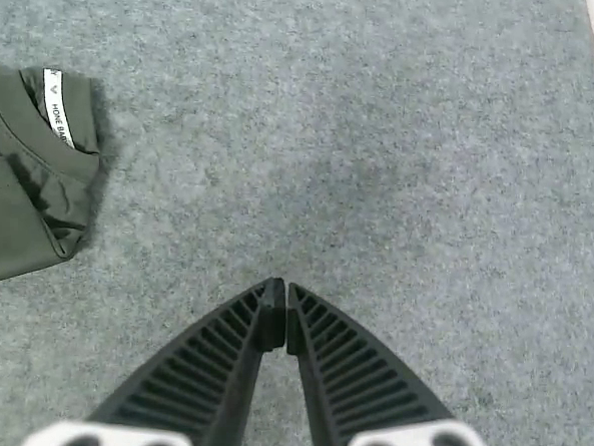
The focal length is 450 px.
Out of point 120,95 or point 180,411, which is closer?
point 180,411

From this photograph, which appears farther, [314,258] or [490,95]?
[490,95]

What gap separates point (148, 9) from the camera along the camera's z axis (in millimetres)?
337

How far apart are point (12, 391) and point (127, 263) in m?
0.10

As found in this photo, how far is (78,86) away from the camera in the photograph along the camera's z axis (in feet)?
0.98

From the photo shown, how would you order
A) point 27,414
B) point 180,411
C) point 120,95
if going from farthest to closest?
point 120,95, point 27,414, point 180,411

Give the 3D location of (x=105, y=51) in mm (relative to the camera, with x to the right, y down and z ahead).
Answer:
(-135, -121, 325)

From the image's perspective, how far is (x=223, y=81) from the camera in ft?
1.12

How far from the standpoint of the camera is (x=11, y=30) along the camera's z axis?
12.25 inches

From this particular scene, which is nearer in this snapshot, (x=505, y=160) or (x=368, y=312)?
(x=368, y=312)

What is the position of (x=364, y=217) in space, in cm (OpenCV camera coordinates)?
(5.3, -0.4, 35.4)

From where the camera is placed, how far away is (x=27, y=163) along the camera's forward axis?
29.0 centimetres

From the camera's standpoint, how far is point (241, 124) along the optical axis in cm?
34.1

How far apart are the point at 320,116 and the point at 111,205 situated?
0.17 m

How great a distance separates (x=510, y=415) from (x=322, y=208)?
22.5cm

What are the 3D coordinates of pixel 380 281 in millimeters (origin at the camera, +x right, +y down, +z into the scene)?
(65, 45, 350)

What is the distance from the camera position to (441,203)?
37.3 cm

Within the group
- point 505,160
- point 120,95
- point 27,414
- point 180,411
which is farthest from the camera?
point 505,160

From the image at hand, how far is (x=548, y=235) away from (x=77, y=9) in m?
0.42

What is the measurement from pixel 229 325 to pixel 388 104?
301 millimetres

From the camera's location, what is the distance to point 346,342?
4.27 inches

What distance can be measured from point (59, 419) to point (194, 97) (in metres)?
0.23

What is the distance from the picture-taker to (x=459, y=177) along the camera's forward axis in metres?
0.38
